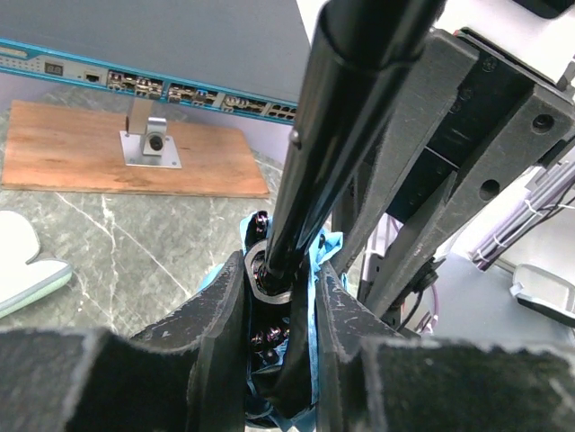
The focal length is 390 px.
The distance from the camera to the surface at x=110, y=45 is 42.9 centimetres.
The distance from the camera to the umbrella near x=345, y=135 is 5.4 centimetres.
The distance from the camera to the surface at x=435, y=138 is 17.2 centimetres.
The distance from the camera to the surface at x=408, y=106 is 15.9 centimetres.
